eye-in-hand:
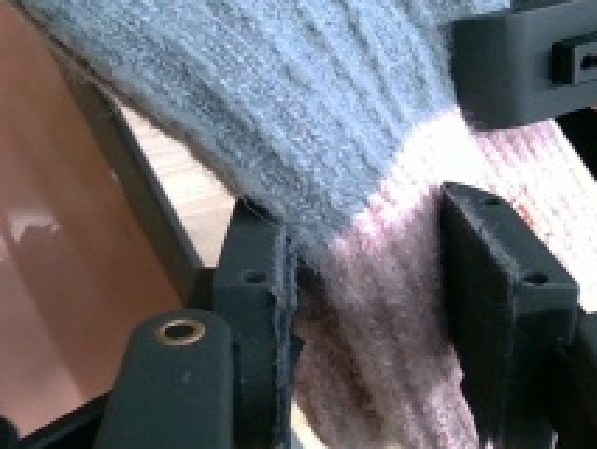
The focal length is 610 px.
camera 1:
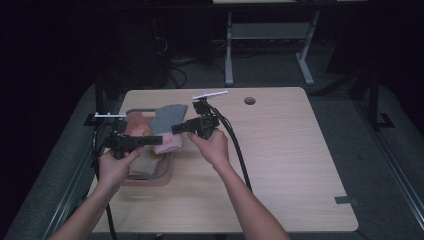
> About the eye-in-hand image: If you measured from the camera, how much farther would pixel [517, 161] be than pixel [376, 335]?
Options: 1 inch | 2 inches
2 inches
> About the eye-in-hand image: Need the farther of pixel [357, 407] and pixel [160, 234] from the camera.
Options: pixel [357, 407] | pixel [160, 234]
pixel [160, 234]
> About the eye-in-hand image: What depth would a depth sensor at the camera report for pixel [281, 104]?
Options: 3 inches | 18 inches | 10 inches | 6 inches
3 inches
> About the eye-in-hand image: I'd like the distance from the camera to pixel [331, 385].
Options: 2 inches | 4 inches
4 inches
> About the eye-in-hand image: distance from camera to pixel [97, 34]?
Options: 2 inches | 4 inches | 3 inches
3 inches
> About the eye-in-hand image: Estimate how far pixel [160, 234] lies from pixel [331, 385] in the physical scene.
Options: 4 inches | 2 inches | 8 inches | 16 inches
4 inches
